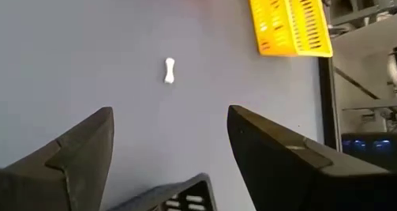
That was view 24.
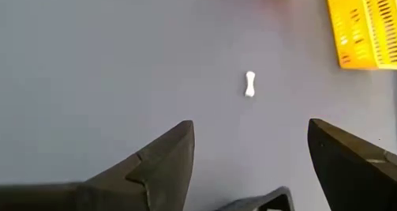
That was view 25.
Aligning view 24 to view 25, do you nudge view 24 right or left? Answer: Right
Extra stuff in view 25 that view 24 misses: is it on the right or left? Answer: Left
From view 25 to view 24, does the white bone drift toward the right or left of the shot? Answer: Left
